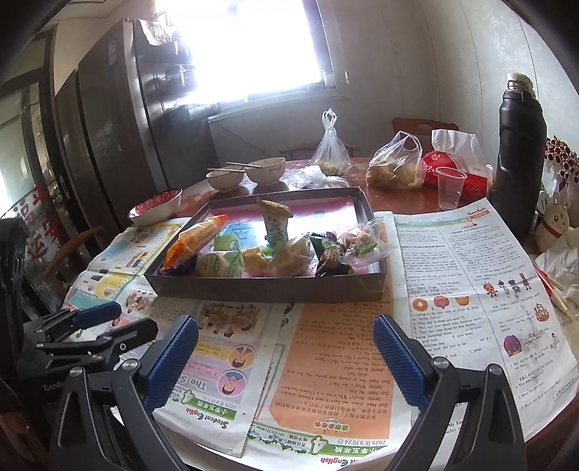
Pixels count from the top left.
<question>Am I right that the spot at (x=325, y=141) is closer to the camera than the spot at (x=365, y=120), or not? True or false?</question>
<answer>true</answer>
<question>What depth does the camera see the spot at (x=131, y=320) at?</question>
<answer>Maybe 9.7 inches.</answer>
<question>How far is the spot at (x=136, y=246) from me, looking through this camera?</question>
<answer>Roughly 16.8 inches from the viewpoint.</answer>
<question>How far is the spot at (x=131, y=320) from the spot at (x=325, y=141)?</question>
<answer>approx 22.8 inches</answer>
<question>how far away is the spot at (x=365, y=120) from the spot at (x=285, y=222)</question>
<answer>approx 50.1 inches</answer>
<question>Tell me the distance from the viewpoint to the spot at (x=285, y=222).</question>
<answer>8.8 inches.</answer>
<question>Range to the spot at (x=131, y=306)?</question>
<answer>10.5 inches from the camera.</answer>
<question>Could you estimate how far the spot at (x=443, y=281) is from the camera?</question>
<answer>About 8.5 inches from the camera.</answer>
